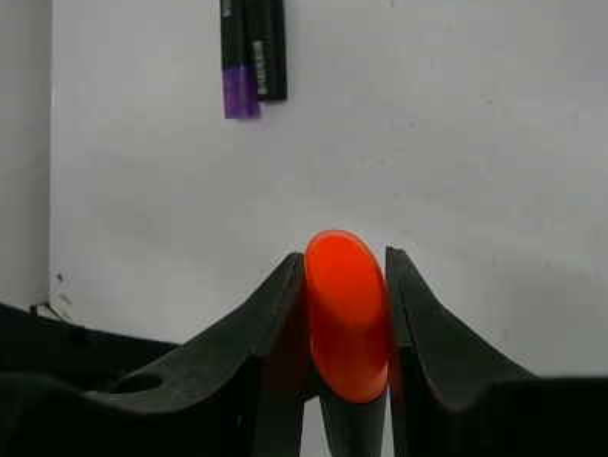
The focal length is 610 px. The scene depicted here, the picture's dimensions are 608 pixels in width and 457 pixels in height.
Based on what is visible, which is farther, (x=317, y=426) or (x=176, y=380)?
(x=317, y=426)

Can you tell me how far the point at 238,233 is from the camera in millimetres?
441

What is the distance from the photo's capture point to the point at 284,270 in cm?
13.0

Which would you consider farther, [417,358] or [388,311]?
[388,311]

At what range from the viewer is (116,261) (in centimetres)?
58.9

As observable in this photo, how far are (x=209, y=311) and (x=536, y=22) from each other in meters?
0.325

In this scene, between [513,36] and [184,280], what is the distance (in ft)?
1.089

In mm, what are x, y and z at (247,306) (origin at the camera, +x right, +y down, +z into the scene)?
(-9, 13, 109)

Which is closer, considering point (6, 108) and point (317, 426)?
point (317, 426)

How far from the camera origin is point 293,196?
0.391m

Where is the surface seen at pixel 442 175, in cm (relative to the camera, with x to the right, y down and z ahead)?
(7.0, -2.7, 30.3)

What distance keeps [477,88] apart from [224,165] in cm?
21.4

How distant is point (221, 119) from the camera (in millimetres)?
437

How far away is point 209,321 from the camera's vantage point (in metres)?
0.485

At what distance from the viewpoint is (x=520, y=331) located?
283 millimetres

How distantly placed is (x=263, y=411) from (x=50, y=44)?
0.682 m

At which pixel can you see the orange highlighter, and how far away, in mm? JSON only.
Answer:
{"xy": [346, 312], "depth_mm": 129}

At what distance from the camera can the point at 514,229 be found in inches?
10.92
